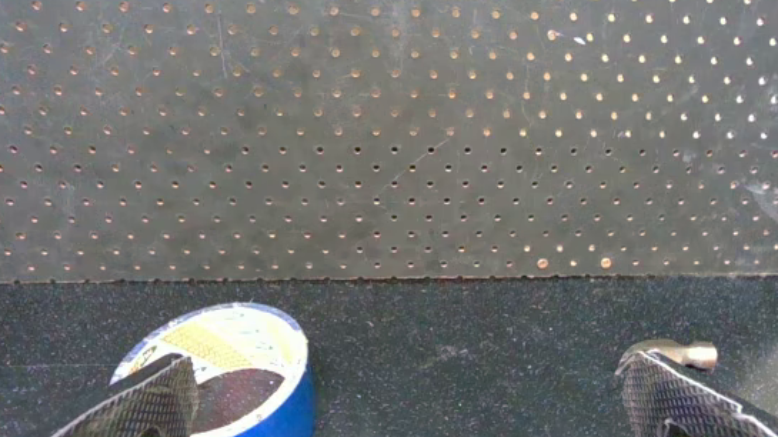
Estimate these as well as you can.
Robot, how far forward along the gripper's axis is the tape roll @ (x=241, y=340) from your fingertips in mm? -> around 131 mm
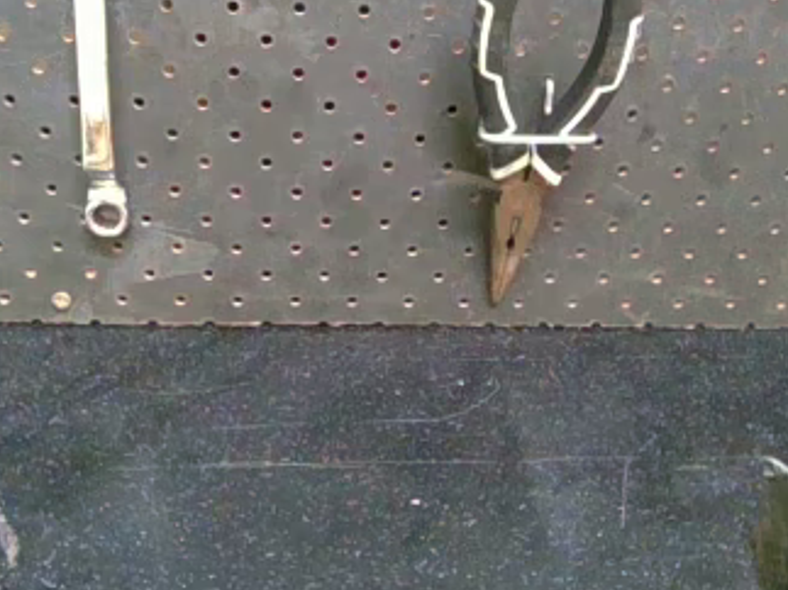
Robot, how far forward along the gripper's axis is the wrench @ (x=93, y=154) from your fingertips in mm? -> around 214 mm
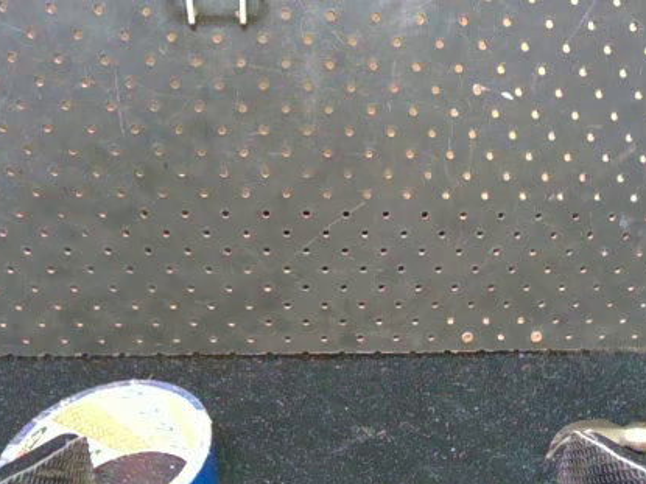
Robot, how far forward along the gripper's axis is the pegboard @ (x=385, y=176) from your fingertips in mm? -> around 241 mm
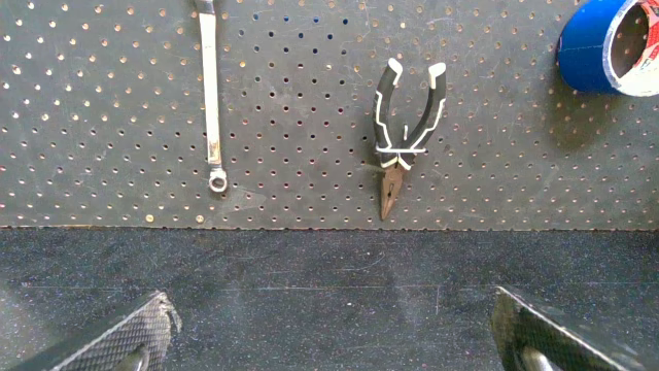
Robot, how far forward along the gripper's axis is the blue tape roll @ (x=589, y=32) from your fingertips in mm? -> around 247 mm
